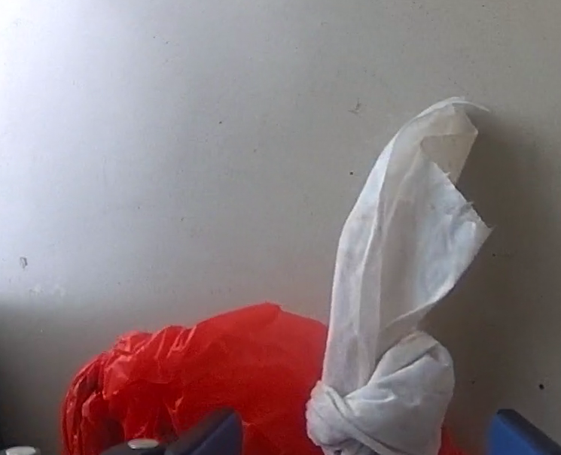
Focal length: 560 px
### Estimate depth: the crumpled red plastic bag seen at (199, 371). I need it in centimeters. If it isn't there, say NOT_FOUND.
16.6 centimetres

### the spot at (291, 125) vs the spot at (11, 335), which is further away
the spot at (11, 335)

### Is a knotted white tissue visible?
yes

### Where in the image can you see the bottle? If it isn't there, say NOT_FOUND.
NOT_FOUND

